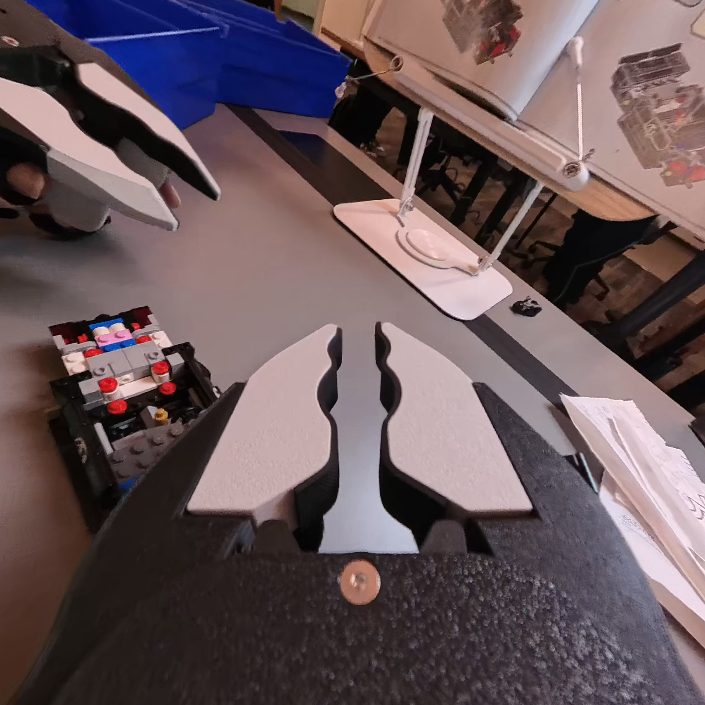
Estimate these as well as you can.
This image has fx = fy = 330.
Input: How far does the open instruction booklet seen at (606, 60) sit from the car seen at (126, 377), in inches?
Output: Roughly 15.3 in in a straight line.
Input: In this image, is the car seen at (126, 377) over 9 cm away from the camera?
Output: Yes
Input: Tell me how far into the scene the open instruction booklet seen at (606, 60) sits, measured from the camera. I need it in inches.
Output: 9.4 in or so.
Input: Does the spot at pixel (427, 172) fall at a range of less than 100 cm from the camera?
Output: No
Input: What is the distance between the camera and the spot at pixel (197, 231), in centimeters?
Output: 30.7 cm or so.
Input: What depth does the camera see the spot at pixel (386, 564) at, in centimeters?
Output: The spot at pixel (386, 564) sits about 5.2 cm away.
